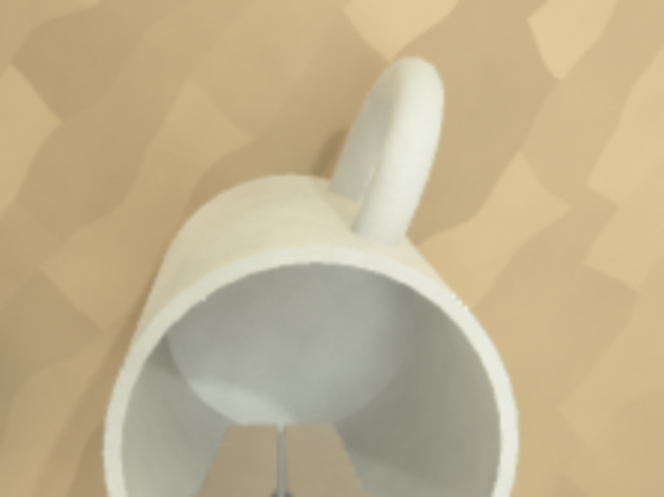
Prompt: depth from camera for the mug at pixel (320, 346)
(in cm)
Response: approx. 26.0 cm

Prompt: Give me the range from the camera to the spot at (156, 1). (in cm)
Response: approx. 24.0 cm

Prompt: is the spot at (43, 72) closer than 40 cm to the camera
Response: yes

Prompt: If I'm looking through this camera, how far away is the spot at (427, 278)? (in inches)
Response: approx. 6.6 in

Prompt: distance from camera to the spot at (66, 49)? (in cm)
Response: approx. 24.1 cm

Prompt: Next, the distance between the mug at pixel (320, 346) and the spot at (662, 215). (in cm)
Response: approx. 10.3 cm

